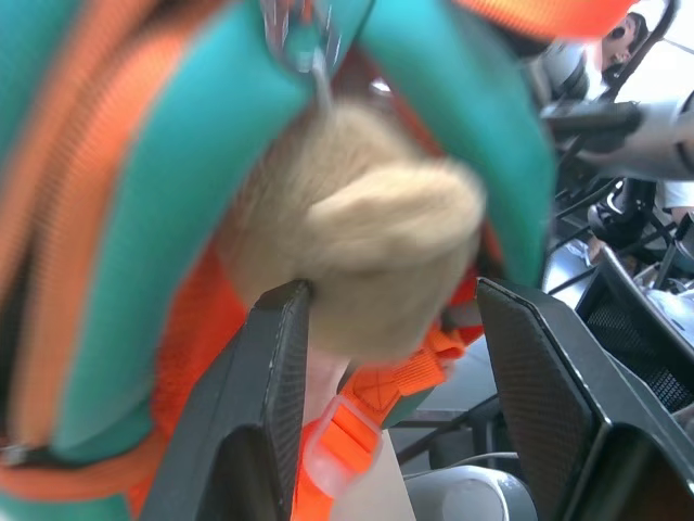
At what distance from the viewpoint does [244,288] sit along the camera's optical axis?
105 mm

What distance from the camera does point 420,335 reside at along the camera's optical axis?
0.112 m

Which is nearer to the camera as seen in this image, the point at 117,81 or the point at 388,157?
the point at 117,81

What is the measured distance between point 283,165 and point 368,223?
0.83 inches

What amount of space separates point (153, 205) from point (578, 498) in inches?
3.14

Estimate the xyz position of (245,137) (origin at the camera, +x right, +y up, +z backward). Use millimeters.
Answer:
(-17, 21, -72)

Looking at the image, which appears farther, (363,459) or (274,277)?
(363,459)

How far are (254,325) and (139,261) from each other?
0.88 inches

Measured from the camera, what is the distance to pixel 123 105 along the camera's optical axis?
6.5 cm

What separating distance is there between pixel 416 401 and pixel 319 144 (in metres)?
0.162

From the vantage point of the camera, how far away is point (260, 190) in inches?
3.53

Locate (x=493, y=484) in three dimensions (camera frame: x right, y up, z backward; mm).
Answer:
(128, -195, -370)

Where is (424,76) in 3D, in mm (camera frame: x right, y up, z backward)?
(16, 38, -87)

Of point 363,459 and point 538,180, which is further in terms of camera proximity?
point 363,459

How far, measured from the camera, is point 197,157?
0.068 metres

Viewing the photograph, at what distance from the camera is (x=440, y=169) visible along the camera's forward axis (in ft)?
0.299

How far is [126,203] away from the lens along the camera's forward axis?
67 mm

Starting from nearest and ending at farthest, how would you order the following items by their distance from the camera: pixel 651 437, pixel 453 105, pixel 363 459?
pixel 651 437
pixel 453 105
pixel 363 459

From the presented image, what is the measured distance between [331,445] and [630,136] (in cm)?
25.4

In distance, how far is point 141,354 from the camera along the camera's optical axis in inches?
3.33

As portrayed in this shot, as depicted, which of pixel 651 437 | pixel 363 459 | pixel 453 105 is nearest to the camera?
pixel 651 437

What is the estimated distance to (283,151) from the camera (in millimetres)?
87

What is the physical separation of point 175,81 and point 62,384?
6.1cm
